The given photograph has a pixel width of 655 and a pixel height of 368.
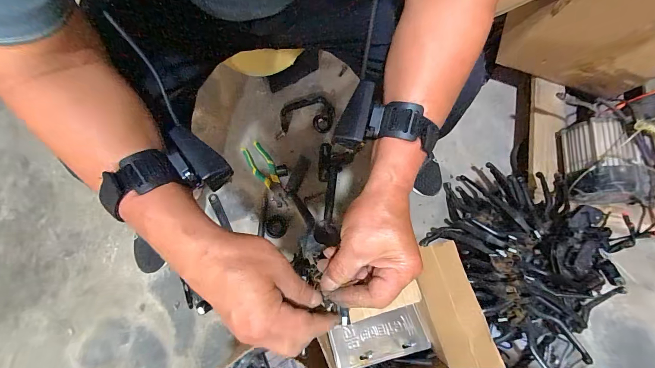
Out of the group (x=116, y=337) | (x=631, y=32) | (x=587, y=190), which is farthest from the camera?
(x=116, y=337)

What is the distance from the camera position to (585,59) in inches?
25.09

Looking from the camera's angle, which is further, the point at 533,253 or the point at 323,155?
the point at 323,155

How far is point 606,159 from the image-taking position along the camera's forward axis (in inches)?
24.40

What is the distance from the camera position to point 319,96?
86.4 centimetres

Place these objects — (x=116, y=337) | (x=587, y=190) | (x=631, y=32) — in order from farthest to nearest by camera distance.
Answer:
1. (x=116, y=337)
2. (x=587, y=190)
3. (x=631, y=32)

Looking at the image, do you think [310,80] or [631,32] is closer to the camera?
[631,32]

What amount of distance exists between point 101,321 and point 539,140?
1.145m

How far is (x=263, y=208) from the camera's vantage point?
2.559 feet

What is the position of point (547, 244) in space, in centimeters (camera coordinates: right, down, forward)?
(44.1, 12.0, 61.1)

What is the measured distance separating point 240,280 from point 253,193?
0.575 m

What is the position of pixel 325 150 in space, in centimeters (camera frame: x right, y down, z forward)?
(-0.6, -9.0, 82.3)

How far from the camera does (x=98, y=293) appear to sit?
0.745 m

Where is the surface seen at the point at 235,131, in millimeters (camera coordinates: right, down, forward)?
(-251, -144, 837)

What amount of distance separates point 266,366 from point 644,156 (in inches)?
32.06

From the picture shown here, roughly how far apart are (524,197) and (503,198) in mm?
42

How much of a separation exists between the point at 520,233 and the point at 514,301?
151mm

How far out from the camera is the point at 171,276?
0.752m

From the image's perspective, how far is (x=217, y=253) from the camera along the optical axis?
239mm

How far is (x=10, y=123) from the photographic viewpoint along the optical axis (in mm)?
829

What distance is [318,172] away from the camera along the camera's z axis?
2.670 feet

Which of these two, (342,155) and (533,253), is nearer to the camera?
(533,253)

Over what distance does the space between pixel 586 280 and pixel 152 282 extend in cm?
91.6
